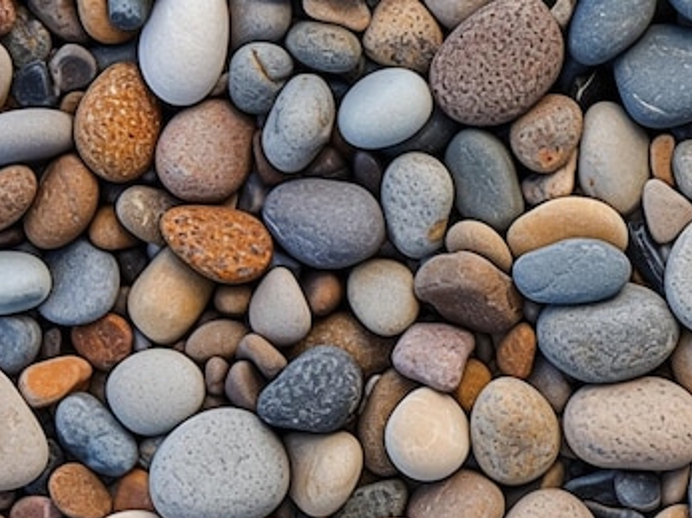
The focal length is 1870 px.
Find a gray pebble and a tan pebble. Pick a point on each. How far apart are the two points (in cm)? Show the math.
Gray pebble: at (326, 222), depth: about 59.3 cm
Tan pebble: at (567, 224), depth: about 59.8 cm
Difference across the image: about 7.6 cm
Depth difference = 59.8 - 59.3 = 0.5 cm
Straight-line distance = sqrt(difference across the image^2 + depth difference^2) = sqrt(7.6^2 + 0.5^2) = 7.6 cm
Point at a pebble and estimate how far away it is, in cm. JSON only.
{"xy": [685, 70], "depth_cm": 59.4}
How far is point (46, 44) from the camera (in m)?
0.60
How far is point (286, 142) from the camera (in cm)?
58.5
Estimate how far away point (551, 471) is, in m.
0.61
